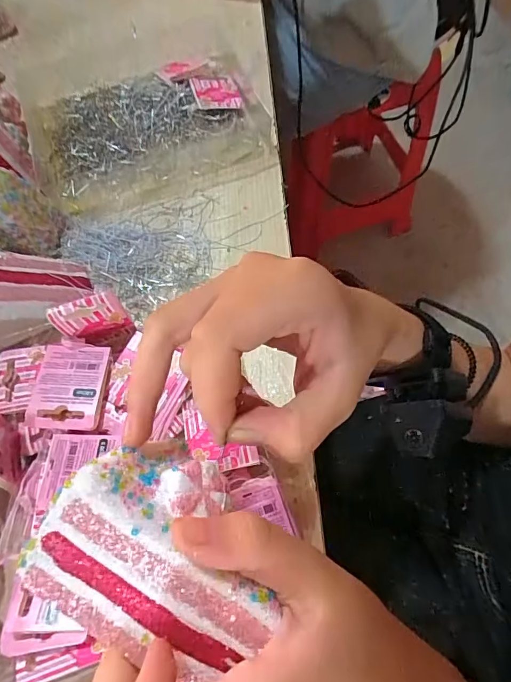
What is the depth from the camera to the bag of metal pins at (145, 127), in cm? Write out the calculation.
Edges: (45, 169), (261, 104)
Actual size across the line of sight ≈ 21.7 cm
Size in the image = √((261 - 45)² + (169 - 104)²) = 226 px
Focal length ≈ 420 px
Depth = focal length · actual size / size in the image = 420 · 21.7 / 226 = 40.3 cm
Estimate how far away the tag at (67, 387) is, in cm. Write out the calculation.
Edges: (77, 344), (59, 430)
Actual size across the line of sight ≈ 5.9 cm
Size in the image = √((77 - 59)² + (430 - 344)²) = 88 px
Depth = focal length · actual size / size in the image = 420 · 5.9 / 88 = 28.2 cm
